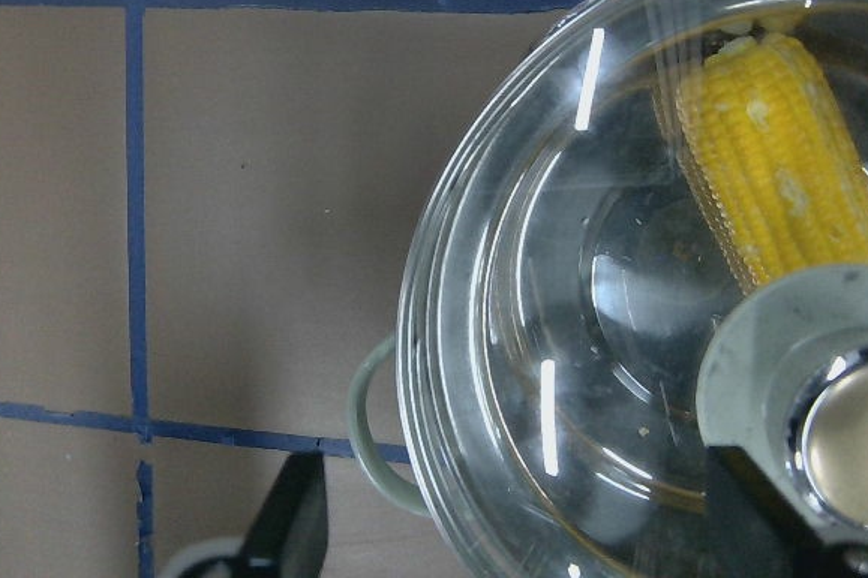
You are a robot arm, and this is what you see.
**Question:** If the gripper were to line up with the pot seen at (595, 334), would it shift left or right?
A: right
B: left
**Answer:** A

**Question:** how far till the fingertips are even with the corn seen at (768, 157)
A: 2.2 centimetres
B: 17.3 centimetres
C: 8.7 centimetres
D: 4.4 centimetres
**Answer:** C

**Question:** find the forward offset of the pot from the fingertips along the approach axis
A: 9.2 centimetres
B: 3.3 centimetres
C: 5.5 centimetres
D: 15.2 centimetres
**Answer:** D

**Question:** State the lateral offset of the corn seen at (768, 157) with respect to the gripper tips.
A: 9.3 centimetres left
B: 9.3 centimetres right
**Answer:** B

